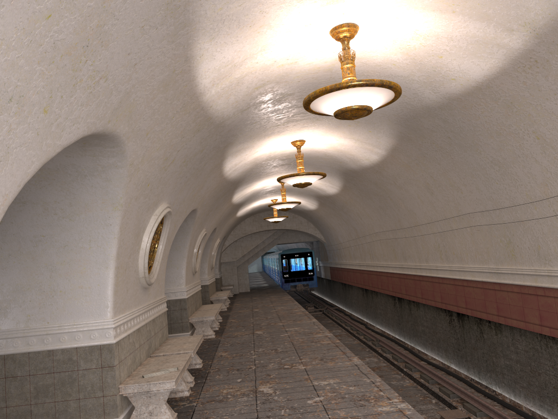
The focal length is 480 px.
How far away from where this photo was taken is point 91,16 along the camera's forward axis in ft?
8.80

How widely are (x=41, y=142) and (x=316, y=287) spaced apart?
29.1 meters

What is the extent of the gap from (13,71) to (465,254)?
8.36 meters

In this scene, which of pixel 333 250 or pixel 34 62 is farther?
pixel 333 250

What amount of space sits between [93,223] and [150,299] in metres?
2.45

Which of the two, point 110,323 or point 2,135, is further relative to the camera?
point 110,323

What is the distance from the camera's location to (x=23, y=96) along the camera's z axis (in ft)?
8.36

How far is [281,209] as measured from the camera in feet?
47.3

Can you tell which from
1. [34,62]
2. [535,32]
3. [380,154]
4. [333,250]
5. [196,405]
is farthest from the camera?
[333,250]

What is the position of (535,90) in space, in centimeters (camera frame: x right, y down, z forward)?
(274, -126, 516)

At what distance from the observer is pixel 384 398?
18.3 ft

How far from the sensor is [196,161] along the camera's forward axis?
283 inches

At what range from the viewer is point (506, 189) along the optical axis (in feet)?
23.0

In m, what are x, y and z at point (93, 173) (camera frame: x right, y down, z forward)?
(-1.79, -0.35, 4.68)

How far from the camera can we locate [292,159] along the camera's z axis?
11.6m

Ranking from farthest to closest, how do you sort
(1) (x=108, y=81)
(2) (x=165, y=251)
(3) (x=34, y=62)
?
(2) (x=165, y=251) → (1) (x=108, y=81) → (3) (x=34, y=62)

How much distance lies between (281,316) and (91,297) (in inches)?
363

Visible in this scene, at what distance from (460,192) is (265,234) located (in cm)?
1705

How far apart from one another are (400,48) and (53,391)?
5322 millimetres

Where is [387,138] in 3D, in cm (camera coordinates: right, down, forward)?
(194, -127, 866)

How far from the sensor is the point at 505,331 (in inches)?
319

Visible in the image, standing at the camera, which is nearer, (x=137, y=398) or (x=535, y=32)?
(x=535, y=32)

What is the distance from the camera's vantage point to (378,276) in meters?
15.4
